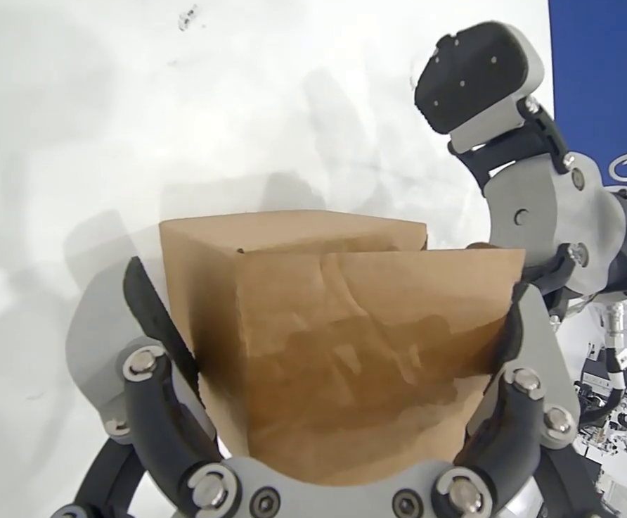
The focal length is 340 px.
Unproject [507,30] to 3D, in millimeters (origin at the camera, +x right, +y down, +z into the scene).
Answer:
(82, -97, 136)

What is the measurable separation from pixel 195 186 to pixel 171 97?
37mm

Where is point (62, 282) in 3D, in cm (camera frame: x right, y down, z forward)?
(-9.4, 0.9, 12.8)

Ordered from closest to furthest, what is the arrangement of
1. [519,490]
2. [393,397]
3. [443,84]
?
[519,490] → [393,397] → [443,84]

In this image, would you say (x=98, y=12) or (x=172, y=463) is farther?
(x=98, y=12)

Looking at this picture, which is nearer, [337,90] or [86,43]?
[86,43]

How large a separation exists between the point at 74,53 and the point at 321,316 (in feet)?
0.409

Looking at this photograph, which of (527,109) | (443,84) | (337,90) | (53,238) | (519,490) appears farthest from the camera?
(337,90)

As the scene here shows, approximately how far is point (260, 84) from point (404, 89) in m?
0.118

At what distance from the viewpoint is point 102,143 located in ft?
0.422

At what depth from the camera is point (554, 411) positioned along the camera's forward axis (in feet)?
0.238

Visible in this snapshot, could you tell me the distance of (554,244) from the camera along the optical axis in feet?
0.472

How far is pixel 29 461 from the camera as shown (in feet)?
0.419

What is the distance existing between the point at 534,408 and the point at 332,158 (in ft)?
0.548

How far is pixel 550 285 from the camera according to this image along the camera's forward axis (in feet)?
0.453

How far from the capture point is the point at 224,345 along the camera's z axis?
9.5 cm

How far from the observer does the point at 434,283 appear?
9.4cm

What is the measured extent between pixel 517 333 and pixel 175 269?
0.120 meters

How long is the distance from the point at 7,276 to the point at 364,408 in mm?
129

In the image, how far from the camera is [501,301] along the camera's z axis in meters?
0.101

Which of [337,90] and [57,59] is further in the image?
[337,90]

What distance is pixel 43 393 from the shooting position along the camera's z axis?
129 mm

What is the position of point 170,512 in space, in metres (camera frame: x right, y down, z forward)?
(-0.077, 0.134, 0.173)
